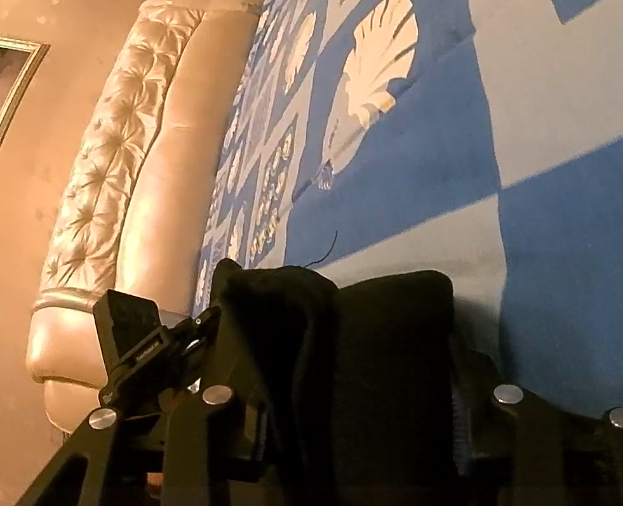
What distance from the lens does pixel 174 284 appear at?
1.123m

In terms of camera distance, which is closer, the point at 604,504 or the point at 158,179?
the point at 604,504

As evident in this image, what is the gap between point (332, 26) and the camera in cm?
35.4

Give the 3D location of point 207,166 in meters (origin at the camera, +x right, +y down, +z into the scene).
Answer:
(-0.346, -0.277, 1.228)

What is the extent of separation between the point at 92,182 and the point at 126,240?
27.2 cm

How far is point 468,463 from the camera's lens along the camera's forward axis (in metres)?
0.064

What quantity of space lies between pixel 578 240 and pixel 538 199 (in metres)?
0.019

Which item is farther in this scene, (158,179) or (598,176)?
(158,179)

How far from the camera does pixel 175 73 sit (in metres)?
1.293

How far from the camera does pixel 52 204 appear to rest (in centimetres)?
133.1

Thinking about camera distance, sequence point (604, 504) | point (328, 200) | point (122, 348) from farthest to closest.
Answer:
point (122, 348), point (328, 200), point (604, 504)

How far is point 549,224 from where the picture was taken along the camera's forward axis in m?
0.090

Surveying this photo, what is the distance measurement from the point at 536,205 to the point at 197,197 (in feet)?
3.927

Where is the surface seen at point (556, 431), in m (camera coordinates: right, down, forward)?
(0.046, 0.036, 0.059)

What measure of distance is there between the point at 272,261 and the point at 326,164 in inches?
4.92

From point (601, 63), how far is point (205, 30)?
5.226 feet

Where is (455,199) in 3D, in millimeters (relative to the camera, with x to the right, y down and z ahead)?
(51, -19, 131)

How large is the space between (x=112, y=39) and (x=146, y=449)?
6.566 feet

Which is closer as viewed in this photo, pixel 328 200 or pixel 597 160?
pixel 597 160

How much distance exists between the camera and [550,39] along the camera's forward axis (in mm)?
92

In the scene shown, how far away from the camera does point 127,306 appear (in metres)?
0.382

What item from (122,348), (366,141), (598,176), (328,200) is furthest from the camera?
(122,348)

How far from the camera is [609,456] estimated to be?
0.163ft
